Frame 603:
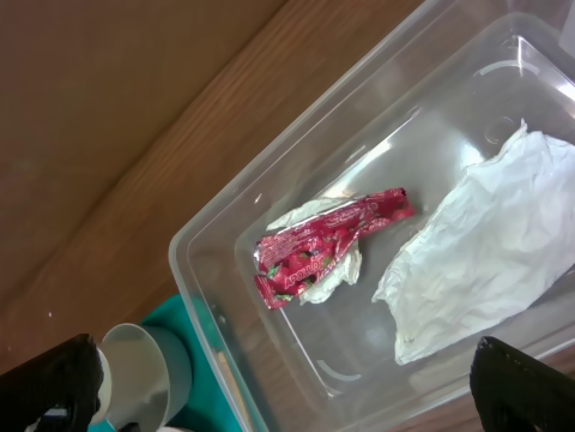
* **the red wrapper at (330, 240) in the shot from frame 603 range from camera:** 0.309 meters
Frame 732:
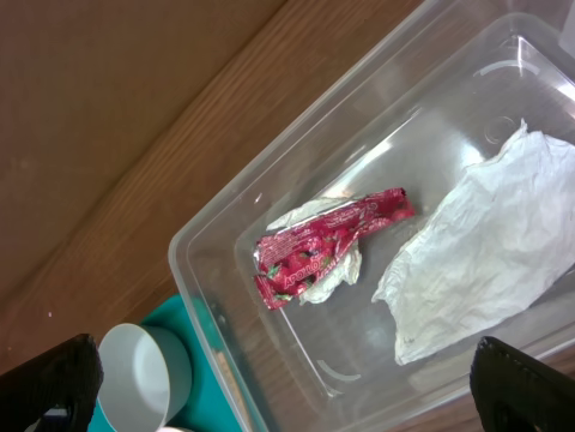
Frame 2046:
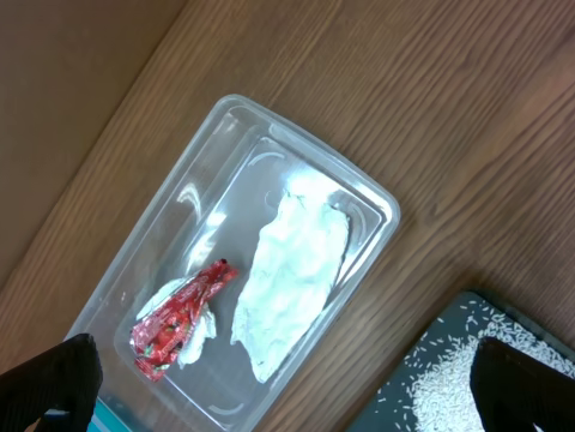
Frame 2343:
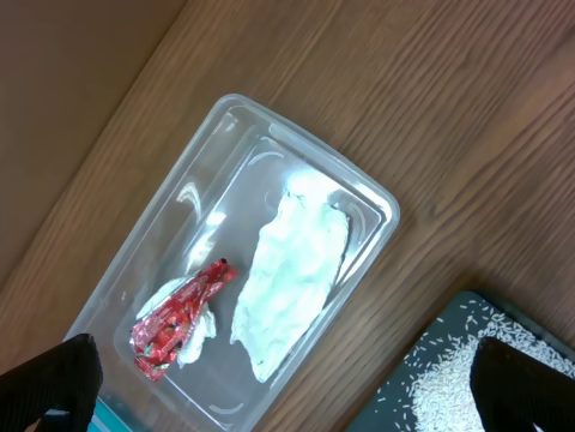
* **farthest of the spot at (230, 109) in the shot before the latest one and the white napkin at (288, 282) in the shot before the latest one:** The white napkin at (288, 282) in the shot before the latest one
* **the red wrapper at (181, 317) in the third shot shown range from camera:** 0.400 meters
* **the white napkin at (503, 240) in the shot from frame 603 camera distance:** 0.269 meters
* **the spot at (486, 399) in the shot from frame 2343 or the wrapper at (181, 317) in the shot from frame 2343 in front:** The spot at (486, 399) in the shot from frame 2343
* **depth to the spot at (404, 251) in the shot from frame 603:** 0.310 meters
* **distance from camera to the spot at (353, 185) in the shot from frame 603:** 0.344 meters
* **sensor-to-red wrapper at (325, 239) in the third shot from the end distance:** 0.310 meters
